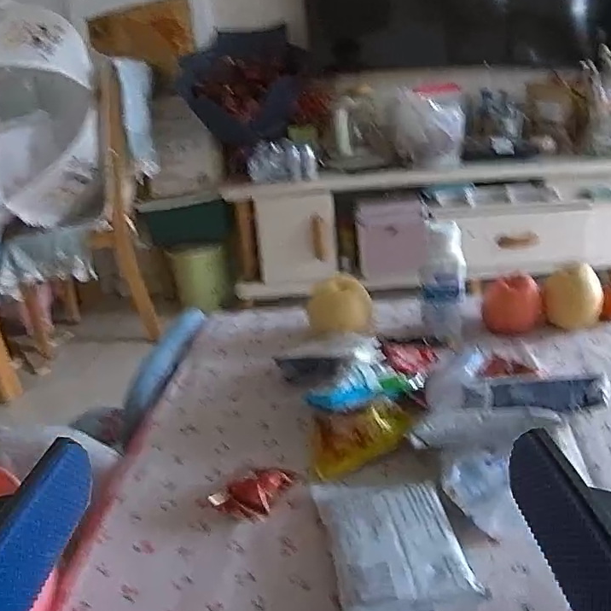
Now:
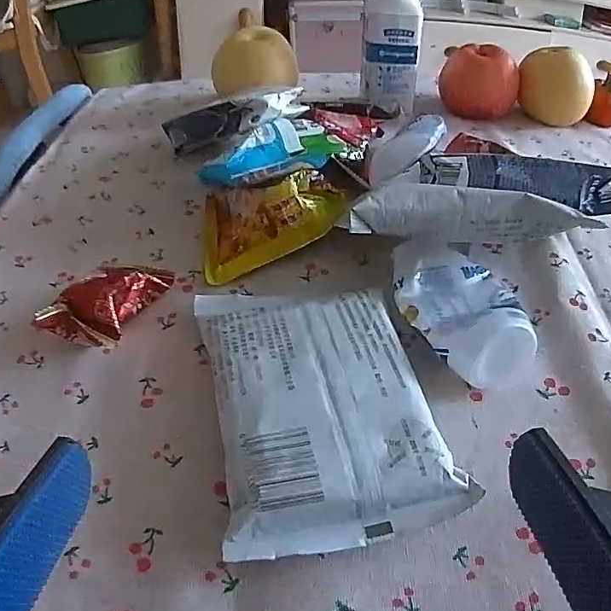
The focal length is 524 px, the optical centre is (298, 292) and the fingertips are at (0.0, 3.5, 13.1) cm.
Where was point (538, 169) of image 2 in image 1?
[540, 387]
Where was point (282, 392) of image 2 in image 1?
[372, 544]
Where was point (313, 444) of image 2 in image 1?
[391, 570]
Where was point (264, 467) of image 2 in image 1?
[362, 582]
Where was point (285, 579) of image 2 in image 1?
out of view
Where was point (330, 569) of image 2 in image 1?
out of view
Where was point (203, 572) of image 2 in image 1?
out of view
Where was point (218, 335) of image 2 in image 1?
[330, 512]
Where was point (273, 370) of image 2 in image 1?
[367, 531]
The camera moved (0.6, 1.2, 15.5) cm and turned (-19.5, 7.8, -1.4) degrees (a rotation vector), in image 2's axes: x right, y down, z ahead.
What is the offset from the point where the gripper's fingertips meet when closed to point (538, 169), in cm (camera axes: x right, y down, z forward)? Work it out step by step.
In image 1: (540, 387)
Lens distortion: noticeable, but triangulation still works here
With the camera's turn undone = (540, 387) rotated by (19.5, -7.8, 1.4) degrees = (457, 211)
Shift in x = 457 - 538 = -81 px
Pixels from centre = 457 - 298 = 159 px
Depth = (focal length * move right - pixels from centre * move ahead) / shift = (524 * 0.6 - 159 * 15.5) / (-81) = (314.4 - 2464.5) / (-81) = -2150.1 / (-81) = 26.5 cm
Right of the camera ~ 13.4 cm
Down from the camera ~ -6.9 cm
From the fingertips = (right, down, depth) - fingertips = (13.4, -6.9, 26.5) - (0.0, 3.5, 13.1) = (13.4, -10.4, 13.4) cm
Between the fingers? no
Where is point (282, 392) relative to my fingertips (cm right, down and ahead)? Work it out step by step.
In image 1: (372, 544)
Lens distortion: too large to triangulate
Depth by eye ~ 20.7 cm
Right of the camera = (x - centre x) * depth / focal length = (282 - 298) * 20.7 / 524 = -0.6 cm
Down from the camera = (y - centre y) * depth / focal length = (392 - 292) * 20.7 / 524 = 4.0 cm
From the fingertips = (right, down, depth) - fingertips = (-0.6, 4.0, 20.7) - (0.0, 3.5, 13.1) = (-0.6, 0.5, 7.6) cm
Between the fingers? no
